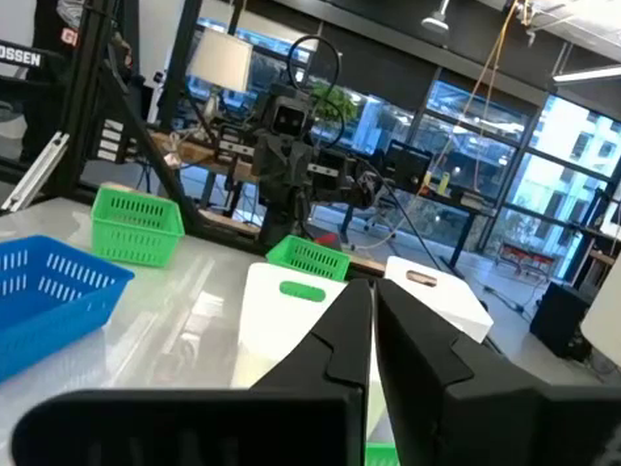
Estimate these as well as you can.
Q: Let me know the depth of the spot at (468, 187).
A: It's roughly 151.7 inches from the lens.
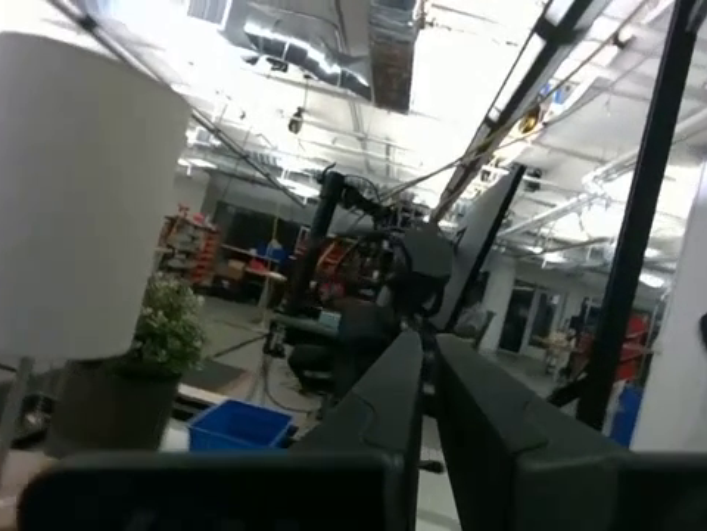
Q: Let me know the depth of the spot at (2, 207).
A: It's roughly 15.1 inches from the lens.
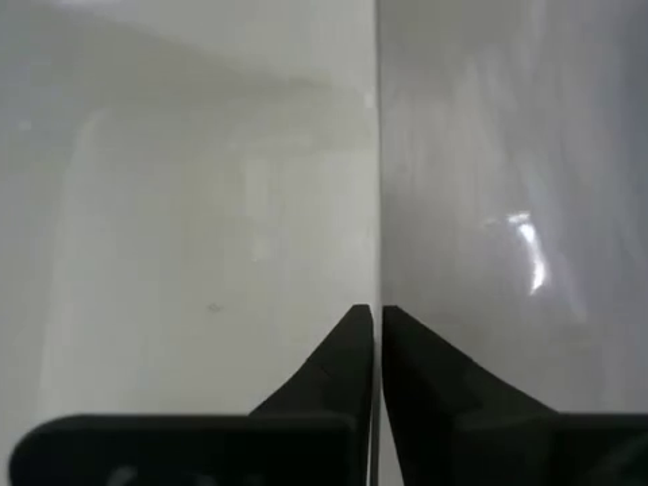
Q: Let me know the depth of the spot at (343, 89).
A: It's roughly 9.5 inches from the lens.
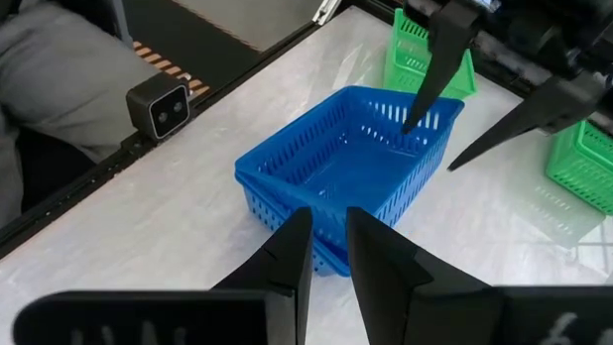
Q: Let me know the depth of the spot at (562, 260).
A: It's roughly 13.6 inches from the lens.
